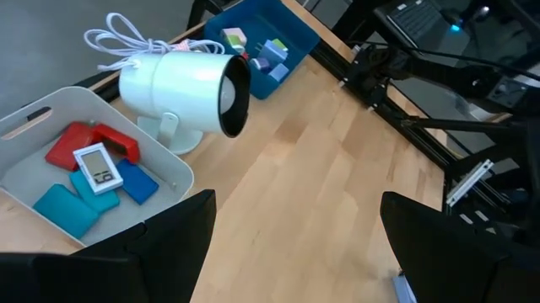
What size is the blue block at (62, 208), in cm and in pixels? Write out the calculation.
Physical span ≈ 6.5 cm
Edge pixels: (44, 194), (89, 229)
Span in pixels = √((89 − 44)² + (229 − 194)²) = 57 px
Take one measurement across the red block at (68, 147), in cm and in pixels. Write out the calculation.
Physical span ≈ 6.5 cm
Edge pixels: (58, 166), (83, 123)
Span in pixels = √((83 − 58)² + (166 − 123)²) = 50 px
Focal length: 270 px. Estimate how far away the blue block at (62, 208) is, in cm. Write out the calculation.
Distance = focal length × physical span / span in pixels = 270 × 6.5 / 57 = 30.8 cm
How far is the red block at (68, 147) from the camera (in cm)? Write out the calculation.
Distance = focal length × physical span / span in pixels = 270 × 6.5 / 50 = 35.1 cm
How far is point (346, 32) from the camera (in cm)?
105.0
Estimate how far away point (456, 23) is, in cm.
127.5
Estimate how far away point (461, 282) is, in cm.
6.6
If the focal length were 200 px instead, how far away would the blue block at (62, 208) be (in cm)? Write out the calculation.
Distance = focal length × physical span / span in pixels = 200 × 6.5 / 57 = 22.8 cm
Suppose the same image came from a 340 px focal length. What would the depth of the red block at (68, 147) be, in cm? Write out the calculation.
Distance = focal length × physical span / span in pixels = 340 × 6.5 / 50 = 44.2 cm
